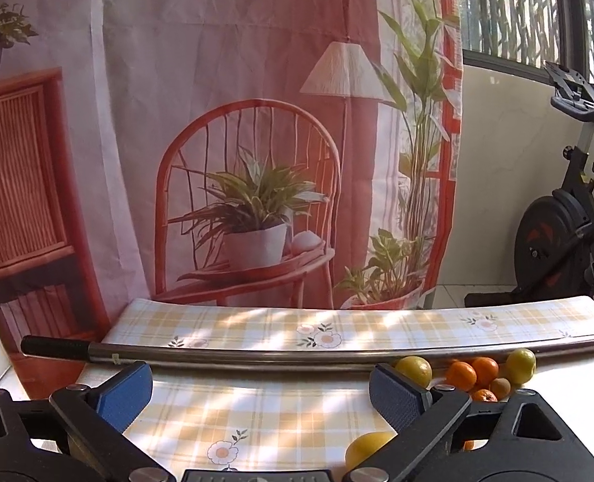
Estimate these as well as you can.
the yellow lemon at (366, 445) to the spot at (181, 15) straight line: 65.0 cm
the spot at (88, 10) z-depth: 42.7 cm
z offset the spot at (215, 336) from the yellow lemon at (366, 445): 22.6 cm
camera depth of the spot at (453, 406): 8.4 cm
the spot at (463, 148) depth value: 141.4 cm
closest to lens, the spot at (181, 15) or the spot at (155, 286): the spot at (181, 15)
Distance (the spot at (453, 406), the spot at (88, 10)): 63.3 cm
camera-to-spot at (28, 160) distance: 44.8 cm
